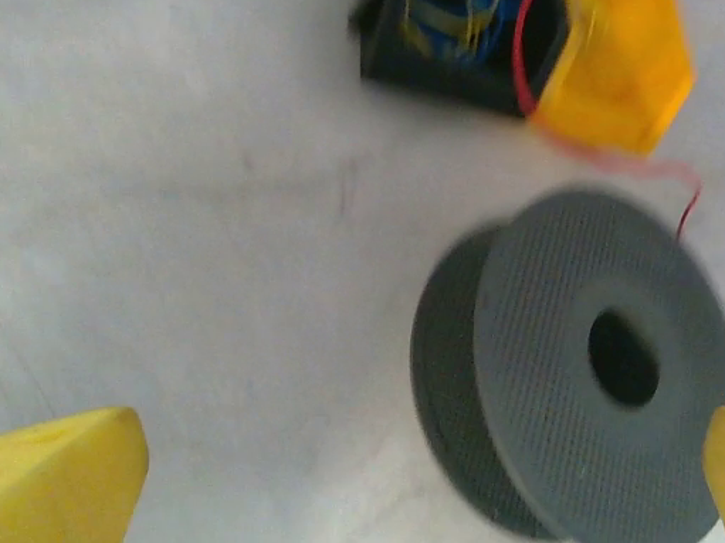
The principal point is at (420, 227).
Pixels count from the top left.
Q: If the gripper had to move its fingertip point to the spool, what x, y, z displacement in millimeters along the camera axes (x right, y down, z forward) would that be?
A: 58, 39, 174
